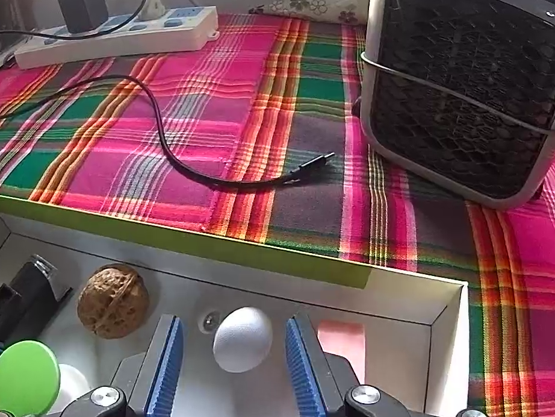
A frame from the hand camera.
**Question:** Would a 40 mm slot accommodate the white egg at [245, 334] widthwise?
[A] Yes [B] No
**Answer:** [A] Yes

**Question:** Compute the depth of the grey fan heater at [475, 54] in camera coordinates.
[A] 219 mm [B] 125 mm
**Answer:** [B] 125 mm

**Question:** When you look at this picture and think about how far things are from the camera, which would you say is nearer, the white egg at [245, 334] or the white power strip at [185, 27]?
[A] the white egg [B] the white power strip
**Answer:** [A] the white egg

